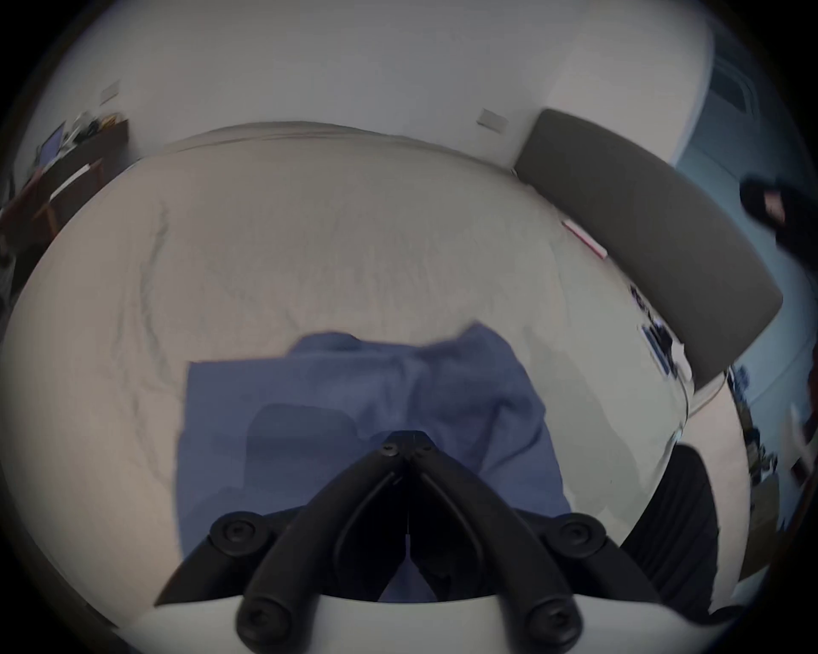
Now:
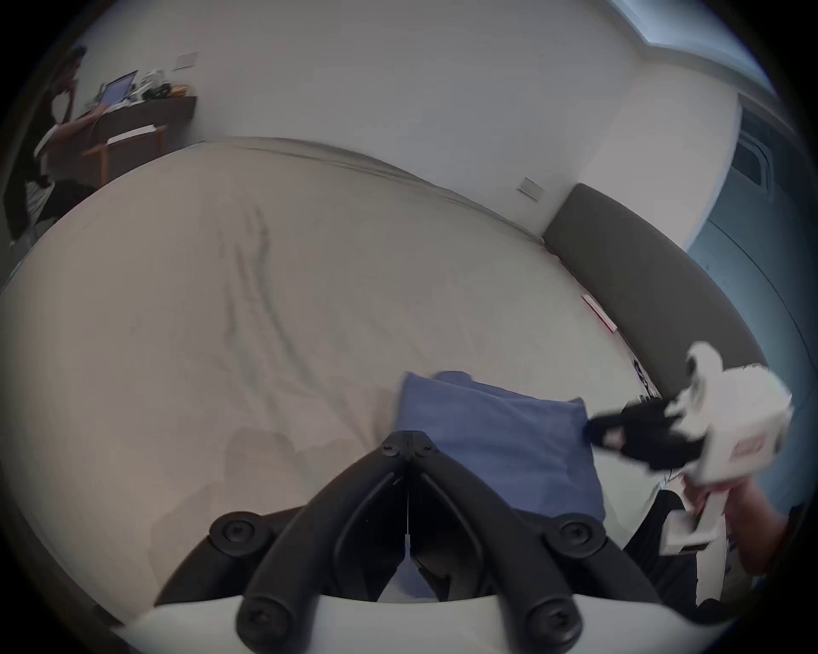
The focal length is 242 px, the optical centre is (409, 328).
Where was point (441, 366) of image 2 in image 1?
[319, 330]
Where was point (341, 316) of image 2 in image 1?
[208, 295]
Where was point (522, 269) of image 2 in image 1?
[483, 199]
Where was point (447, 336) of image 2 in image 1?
[339, 289]
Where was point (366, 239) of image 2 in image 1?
[267, 203]
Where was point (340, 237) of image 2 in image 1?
[236, 209]
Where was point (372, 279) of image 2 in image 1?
[257, 243]
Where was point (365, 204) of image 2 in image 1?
[281, 168]
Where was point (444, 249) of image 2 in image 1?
[369, 191]
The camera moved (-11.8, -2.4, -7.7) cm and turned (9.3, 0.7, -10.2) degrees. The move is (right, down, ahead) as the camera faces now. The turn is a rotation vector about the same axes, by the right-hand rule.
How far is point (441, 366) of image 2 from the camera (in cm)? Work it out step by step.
In image 1: (319, 330)
Lens distortion: small
Without the rotation = (319, 330) rotated by (-9.3, -0.7, 10.2) degrees = (312, 353)
Disparity in x = 312 - 441 = -129 px
Pixels from centre = 312 - 409 = -97 px
Depth = (focal length * move right - pixels from centre * move ahead) / disparity = (242 * (-11.8) - (-97) * (-7.7)) / (-129) = (-2855.6 - 746.9) / (-129) = -3602.5 / (-129) = 27.9 cm
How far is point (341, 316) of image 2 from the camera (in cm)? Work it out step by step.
In image 1: (208, 295)
Lens distortion: too large to triangulate
Estimated depth ~ 26.5 cm
